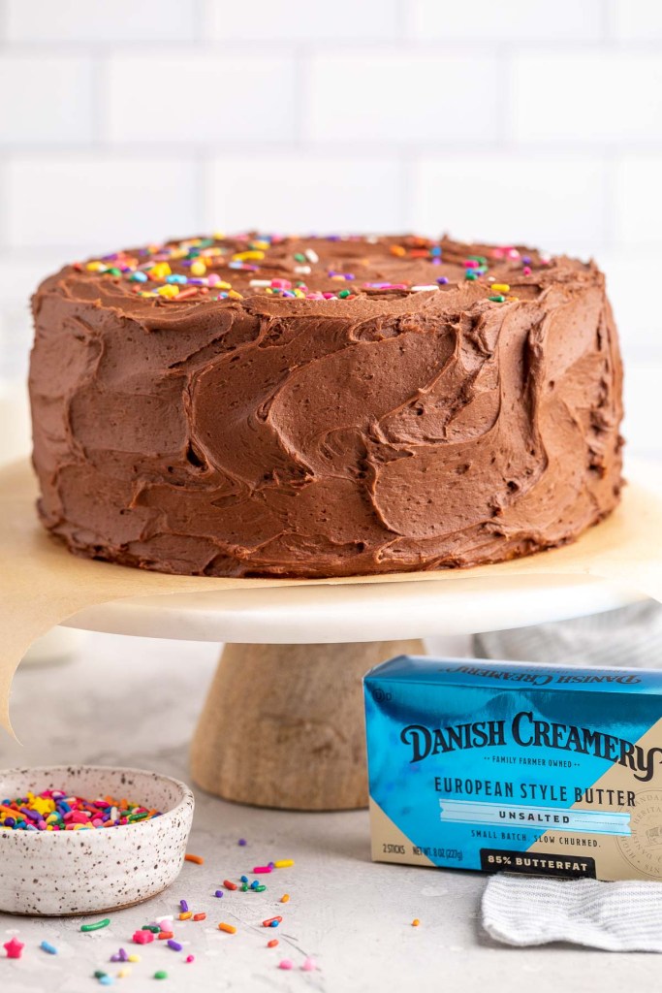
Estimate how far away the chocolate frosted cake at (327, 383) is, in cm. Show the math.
Edge pixels: (29, 405), (624, 405)
Real size ≈ 22.5 cm
Apparent size = 624 − 29 = 595 px
Focal length ≈ 2500 px
Depth = focal length × real size / apparent size = 2500 × 22.5 / 595 = 94.5 cm
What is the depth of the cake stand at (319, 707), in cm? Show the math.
Edge pixels: (65, 623), (635, 594)
Real size ≈ 22.8 cm
Apparent size = √((635 − 65)² + (623 − 594)²) = 571 px
Depth = focal length × real size / apparent size = 2500 × 22.8 / 571 = 99.8 cm
